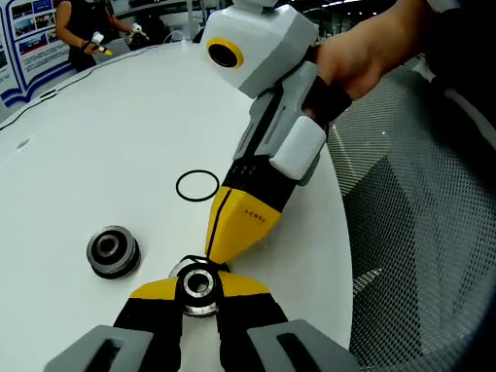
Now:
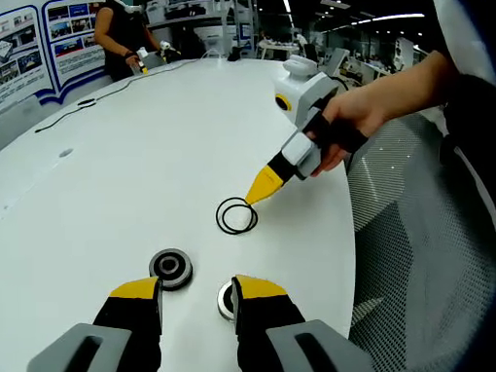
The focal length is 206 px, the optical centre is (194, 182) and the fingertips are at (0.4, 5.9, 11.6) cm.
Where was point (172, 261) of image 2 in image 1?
[111, 241]
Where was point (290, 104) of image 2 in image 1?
[242, 54]
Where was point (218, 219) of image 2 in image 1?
[179, 189]
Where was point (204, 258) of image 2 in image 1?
[158, 234]
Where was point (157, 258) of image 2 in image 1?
[95, 238]
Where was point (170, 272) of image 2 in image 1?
[108, 254]
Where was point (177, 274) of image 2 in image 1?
[117, 256]
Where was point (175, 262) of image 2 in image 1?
[114, 242]
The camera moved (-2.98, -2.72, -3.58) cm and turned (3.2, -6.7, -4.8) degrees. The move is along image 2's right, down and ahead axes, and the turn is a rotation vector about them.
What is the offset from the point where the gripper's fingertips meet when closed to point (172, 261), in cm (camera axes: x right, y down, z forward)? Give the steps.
Same point in image 1: (111, 241)
Lens distortion: too large to triangulate
Estimated depth ~ 18.9 cm
Right of the camera ~ -2.1 cm
Down from the camera ~ 7.7 cm
From the fingertips = (right, down, depth) - fingertips = (-2.1, 7.7, 18.9) - (0.4, 5.9, 11.6) = (-2.5, 1.8, 7.3) cm
Between the fingers? no
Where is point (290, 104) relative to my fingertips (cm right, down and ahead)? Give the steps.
Same point in image 1: (242, 54)
Lens distortion: too large to triangulate
Estimated depth ~ 22.1 cm
Right of the camera ~ 11.8 cm
Down from the camera ~ -9.5 cm
From the fingertips = (right, down, depth) - fingertips = (11.8, -9.5, 22.1) - (0.4, 5.9, 11.6) = (11.4, -15.4, 10.5) cm
Between the fingers? no
